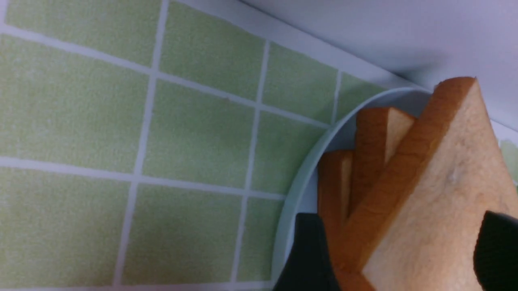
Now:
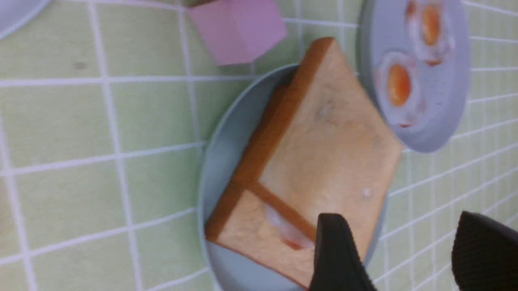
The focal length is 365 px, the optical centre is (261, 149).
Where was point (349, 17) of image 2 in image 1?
out of view
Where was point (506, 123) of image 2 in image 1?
out of view
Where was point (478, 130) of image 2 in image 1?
out of view
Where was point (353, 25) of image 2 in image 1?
out of view
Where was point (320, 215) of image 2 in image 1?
on the gripper
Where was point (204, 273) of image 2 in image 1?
out of view
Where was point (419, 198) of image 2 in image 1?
out of view
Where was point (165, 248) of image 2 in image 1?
out of view
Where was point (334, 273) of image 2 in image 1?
on the gripper
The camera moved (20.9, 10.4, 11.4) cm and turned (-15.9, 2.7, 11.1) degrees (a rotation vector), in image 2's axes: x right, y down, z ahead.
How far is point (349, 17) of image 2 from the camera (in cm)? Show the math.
Match in image 1: out of view, so can't triangulate
Depth by eye ~ 29.5 cm
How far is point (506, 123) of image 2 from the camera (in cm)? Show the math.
Match in image 1: out of view, so can't triangulate
Depth by eye ~ 52.9 cm
